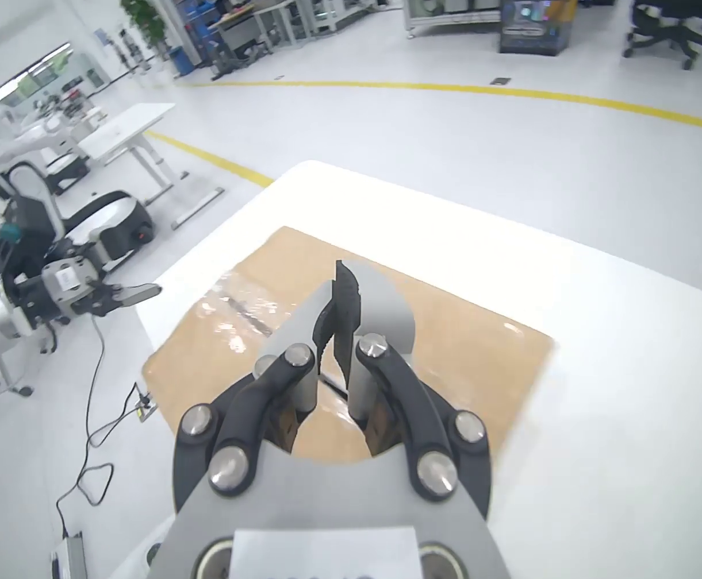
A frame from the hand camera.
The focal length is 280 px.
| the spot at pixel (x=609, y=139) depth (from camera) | 1.33 metres |
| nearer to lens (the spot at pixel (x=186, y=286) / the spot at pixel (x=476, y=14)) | the spot at pixel (x=186, y=286) |
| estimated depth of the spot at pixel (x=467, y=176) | 1.45 metres |
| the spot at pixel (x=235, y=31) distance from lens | 3.88 metres |
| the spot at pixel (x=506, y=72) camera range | 1.93 metres |
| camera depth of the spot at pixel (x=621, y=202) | 1.12 metres |
